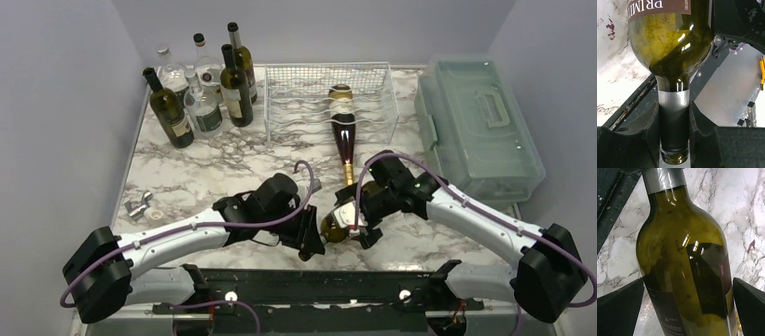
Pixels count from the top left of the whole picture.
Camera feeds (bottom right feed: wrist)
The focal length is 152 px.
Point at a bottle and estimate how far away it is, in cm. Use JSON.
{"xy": [685, 264], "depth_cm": 9.7}
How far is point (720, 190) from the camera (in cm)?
24.3
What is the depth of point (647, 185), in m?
0.099
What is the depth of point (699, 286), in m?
0.105
